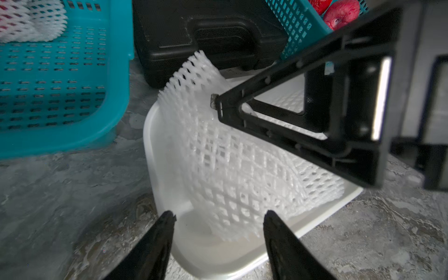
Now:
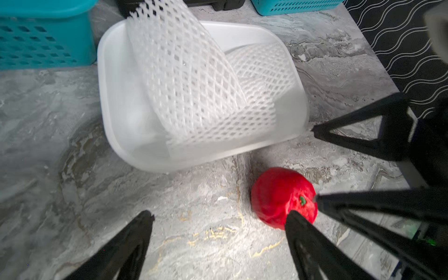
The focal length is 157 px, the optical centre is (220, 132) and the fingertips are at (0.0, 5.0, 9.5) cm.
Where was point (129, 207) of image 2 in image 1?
out of view
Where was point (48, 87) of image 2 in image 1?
[60, 174]
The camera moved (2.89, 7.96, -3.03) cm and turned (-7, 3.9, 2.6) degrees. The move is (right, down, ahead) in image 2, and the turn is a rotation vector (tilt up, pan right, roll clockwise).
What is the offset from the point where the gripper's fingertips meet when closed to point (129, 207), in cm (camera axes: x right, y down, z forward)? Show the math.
Same point in image 1: out of view, so can't triangulate
Depth by eye ≈ 17.9 cm
Right of the camera ≈ -10.4 cm
Down from the camera ≈ 8.0 cm
Offset = (right, down, depth) − fingertips = (-10.4, 8.0, 17.9) − (0.0, 5.0, 9.5) = (-10.4, 3.0, 8.4) cm
Is that point where the fingertips would close? no
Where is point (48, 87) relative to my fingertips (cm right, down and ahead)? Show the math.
Same point in image 1: (60, 174)
Lens distortion: small
Without the rotation = (60, 174) rotated by (7, -3.9, -2.6) degrees = (44, 164)
Disparity in y = 164 − 87 = 77 px
Pixels from centre = 164 − 132 = 32 px
Depth = (focal length × move down − pixels from centre × move ahead) / disparity = (157 × 7.96 − 32 × (-3.03)) / 77 = (1249.72 − (-96.96)) / 77 = 1346.68 / 77 = 17.5 cm
Right of the camera ≈ -19.3 cm
Down from the camera ≈ -4.8 cm
Offset = (right, down, depth) − fingertips = (-19.3, -4.8, 17.5) − (0.0, 5.0, 9.5) = (-19.3, -9.8, 8.0) cm
Is that point where the fingertips would close? no
